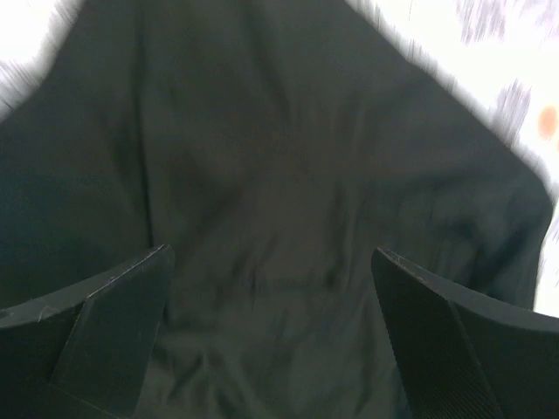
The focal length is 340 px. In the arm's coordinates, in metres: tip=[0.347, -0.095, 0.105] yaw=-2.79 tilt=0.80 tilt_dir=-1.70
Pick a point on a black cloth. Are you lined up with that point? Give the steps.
Black cloth: at (258, 135)
Going straight down, the gripper lands at: (214, 217)
Offset right in the image: about 0.031 m
Offset up in the image: about 0.053 m
Image right, in the arm's axes = (cos(yaw), sin(yaw)) = (cos(-2.79), sin(-2.79)) = (-0.939, -0.344)
Image up, in the arm's axes = (-sin(yaw), cos(yaw)) = (0.344, -0.939)
Move = offset right * image right + offset up * image up = 0.031 * (-0.939, -0.344) + 0.053 * (0.344, -0.939) = (-0.011, -0.060) m
Goal = tip + move = (0.347, -0.095) + (-0.011, -0.060) = (0.336, -0.155) m
Distance to move = sqrt((-0.011)^2 + (-0.060)^2) = 0.061 m
Lined up (within 0.02 m)? 0.061 >= 0.02, so no
